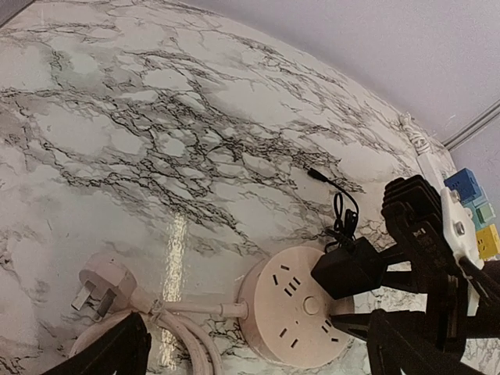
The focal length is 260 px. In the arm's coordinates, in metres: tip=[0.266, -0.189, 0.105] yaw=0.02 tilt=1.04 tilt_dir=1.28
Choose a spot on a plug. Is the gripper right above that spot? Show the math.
Plug: at (106, 279)
Spot straight below the gripper: (193, 329)
Gap right in the image ≈ -0.064 m
Gap up in the image ≈ 0.023 m
Image right, in the arm's axes = (cos(yaw), sin(yaw)) = (cos(0.02), sin(0.02)) = (1.000, 0.020)
Image up, in the arm's axes = (-sin(yaw), cos(yaw)) = (-0.020, 1.000)
Move = gap right * image right + gap up * image up = -0.064 * (1.000, 0.020) + 0.023 * (-0.020, 1.000) = (-0.064, 0.022) m
Goal = tip + move = (0.266, -0.189) + (-0.064, 0.022) = (0.202, -0.167) m
Distance to move = sqrt((-0.064)^2 + 0.022^2) = 0.068 m
Lined up (within 0.02 m)? 0.068 >= 0.02, so no
